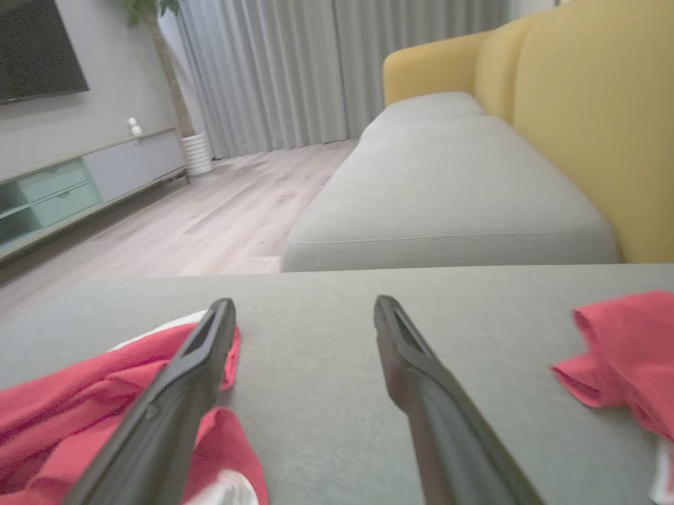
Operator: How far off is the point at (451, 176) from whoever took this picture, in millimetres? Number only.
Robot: 770
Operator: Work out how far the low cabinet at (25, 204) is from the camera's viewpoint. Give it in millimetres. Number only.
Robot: 1750
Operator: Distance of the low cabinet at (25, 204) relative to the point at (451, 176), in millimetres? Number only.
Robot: 2210
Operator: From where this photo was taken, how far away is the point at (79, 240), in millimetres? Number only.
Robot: 2120
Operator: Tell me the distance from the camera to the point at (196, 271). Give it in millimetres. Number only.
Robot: 1394
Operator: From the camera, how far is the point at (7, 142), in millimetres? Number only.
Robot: 1956
